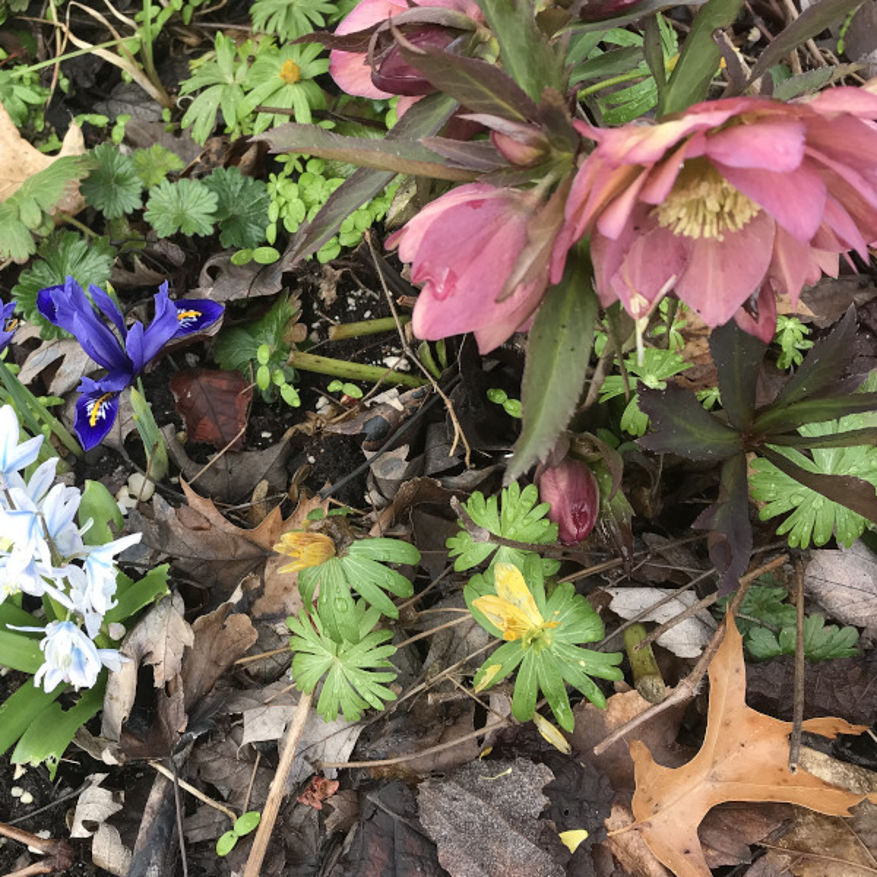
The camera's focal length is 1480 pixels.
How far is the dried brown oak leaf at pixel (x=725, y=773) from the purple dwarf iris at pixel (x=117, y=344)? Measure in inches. 7.1
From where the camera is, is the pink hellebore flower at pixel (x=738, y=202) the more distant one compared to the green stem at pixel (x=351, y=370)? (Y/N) N
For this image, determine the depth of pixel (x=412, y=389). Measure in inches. 16.6
